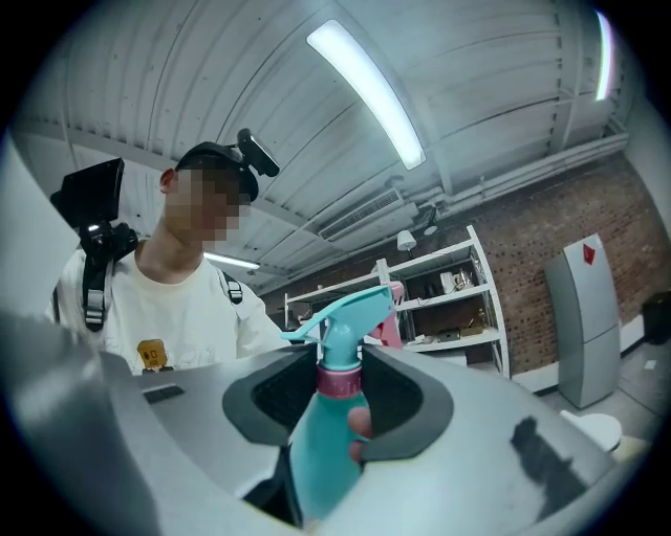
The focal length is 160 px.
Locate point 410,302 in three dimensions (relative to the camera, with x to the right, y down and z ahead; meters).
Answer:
(0.724, 0.351, 1.534)

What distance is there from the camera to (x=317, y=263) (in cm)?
350.1

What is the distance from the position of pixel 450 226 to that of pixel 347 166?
1642 mm

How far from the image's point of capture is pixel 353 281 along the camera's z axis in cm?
205.3

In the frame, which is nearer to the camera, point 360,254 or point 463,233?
point 463,233

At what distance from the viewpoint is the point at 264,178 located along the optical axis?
1.58 m

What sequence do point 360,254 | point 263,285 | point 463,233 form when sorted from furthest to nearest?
point 263,285, point 360,254, point 463,233

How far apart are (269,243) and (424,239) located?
2.70m

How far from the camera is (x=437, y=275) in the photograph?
1.94 meters

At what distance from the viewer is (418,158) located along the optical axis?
1.13 m

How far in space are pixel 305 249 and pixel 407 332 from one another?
2.42 metres

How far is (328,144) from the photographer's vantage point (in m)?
1.33

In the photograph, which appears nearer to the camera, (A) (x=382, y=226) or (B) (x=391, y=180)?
(B) (x=391, y=180)

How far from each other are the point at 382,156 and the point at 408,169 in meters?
0.44

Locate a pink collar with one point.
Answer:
[338,380]

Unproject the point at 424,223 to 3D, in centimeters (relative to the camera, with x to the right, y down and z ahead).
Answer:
(122.5, -65.2, 211.1)

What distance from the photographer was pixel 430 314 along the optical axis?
1.90m

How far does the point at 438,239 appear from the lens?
6.775 feet
